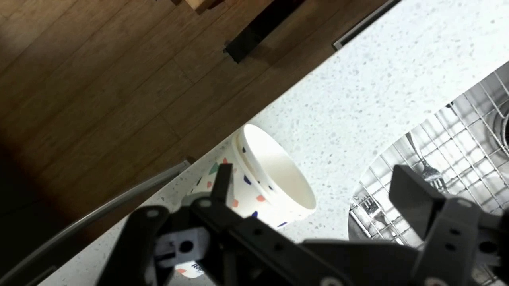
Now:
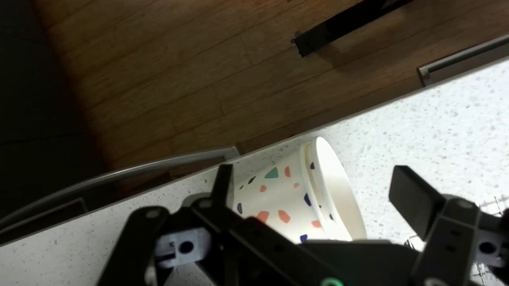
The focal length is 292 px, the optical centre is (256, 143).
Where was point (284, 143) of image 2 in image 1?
[223, 141]
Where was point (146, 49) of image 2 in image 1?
[83, 96]
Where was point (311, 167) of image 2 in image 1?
[243, 151]
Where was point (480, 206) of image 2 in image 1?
[402, 143]
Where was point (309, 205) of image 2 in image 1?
[249, 183]
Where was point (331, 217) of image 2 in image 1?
[271, 188]
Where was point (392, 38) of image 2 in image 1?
[313, 25]
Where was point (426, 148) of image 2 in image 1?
[343, 108]
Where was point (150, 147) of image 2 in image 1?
[116, 193]
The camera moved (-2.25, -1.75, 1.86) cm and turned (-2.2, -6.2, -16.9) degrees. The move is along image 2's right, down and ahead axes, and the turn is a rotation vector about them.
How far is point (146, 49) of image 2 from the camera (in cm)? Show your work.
Match in image 1: (83, 96)
Lens distortion: small
With the camera's turn undone = (83, 96) rotated by (2.2, 6.2, 16.9) degrees = (143, 45)
Disparity in y = 45 − 49 = -4 px, too small to triangulate
Depth by eye ≈ 128.2 cm
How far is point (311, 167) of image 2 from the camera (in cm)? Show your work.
Match in image 1: (243, 151)
Lens distortion: small
With the camera's turn undone = (243, 151) rotated by (2.2, 6.2, 16.9) degrees = (274, 140)
Disparity in x = 274 − 311 = -37 px
Pixels from centre = 274 − 256 = 18 px
Depth = (focal length × move right − pixels from centre × move ahead) / disparity = (292 × (-2.25) − 18 × 1.86) / (-37) = (-657 − 33.48) / (-37) = -690.48 / (-37) = 18.7 cm
